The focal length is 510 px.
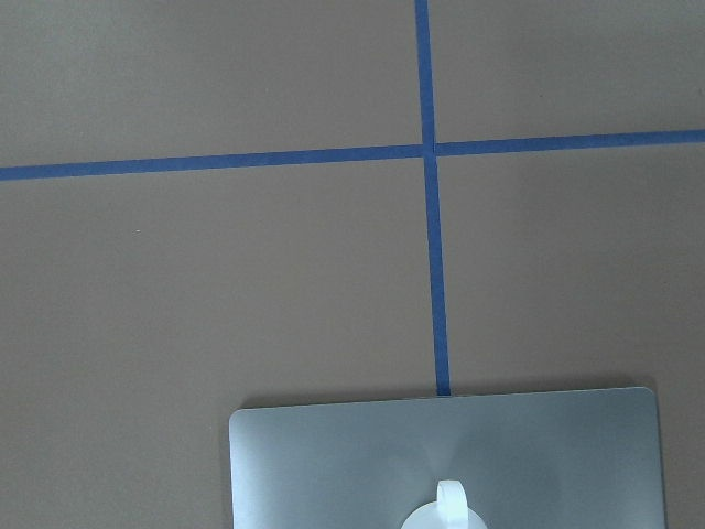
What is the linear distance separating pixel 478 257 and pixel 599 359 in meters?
0.117

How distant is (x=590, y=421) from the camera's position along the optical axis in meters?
0.370

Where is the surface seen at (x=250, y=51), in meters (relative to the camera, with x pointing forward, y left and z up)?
(0.393, 0.079, 0.166)

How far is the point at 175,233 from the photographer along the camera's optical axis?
0.389 meters

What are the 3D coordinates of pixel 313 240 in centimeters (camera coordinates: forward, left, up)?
(38.7, 3.0, 2.0)

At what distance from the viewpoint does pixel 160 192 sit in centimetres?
39.0

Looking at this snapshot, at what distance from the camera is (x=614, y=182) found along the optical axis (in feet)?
1.261

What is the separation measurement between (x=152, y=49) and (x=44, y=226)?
0.523 ft

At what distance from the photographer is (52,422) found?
38.4cm

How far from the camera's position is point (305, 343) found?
1.258ft

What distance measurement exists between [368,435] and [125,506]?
0.189 m

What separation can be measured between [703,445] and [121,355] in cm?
43.6

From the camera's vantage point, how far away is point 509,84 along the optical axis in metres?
0.389

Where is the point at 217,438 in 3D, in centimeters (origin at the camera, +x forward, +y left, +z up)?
(38.1, 10.1, -12.7)

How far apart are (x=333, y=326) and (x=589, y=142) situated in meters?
0.238

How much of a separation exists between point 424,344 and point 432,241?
0.077m

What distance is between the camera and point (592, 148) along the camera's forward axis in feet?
1.266

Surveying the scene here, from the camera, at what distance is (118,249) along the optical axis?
1.277 feet
